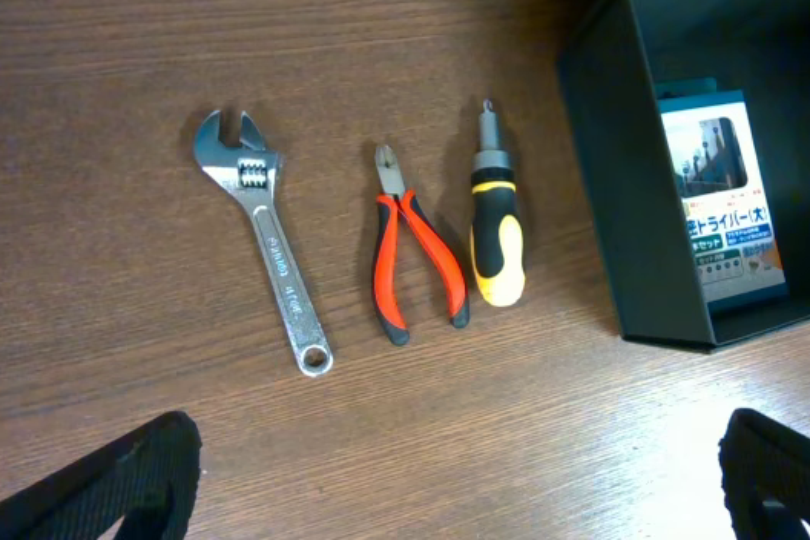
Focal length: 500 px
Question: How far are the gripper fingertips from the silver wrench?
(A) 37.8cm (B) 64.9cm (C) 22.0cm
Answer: C

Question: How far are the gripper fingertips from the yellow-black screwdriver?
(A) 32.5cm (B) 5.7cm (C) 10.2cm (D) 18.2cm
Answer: D

